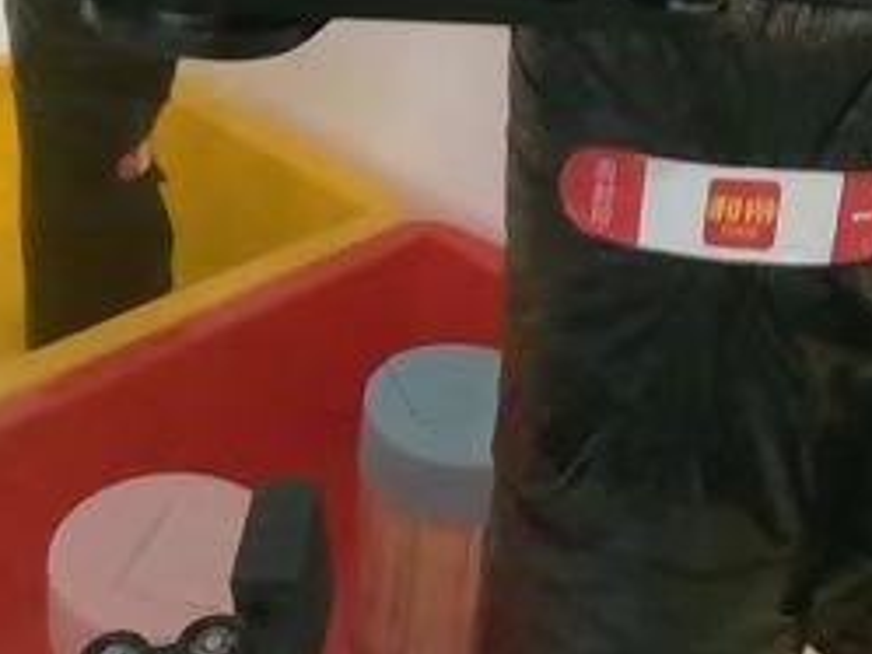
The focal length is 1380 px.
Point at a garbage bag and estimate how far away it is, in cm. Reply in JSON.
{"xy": [85, 96], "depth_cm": 41.7}
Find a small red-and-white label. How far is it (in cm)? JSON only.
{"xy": [803, 218], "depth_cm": 14.9}
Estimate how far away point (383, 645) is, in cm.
36.3
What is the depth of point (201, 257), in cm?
51.4
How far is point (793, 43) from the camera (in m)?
0.140
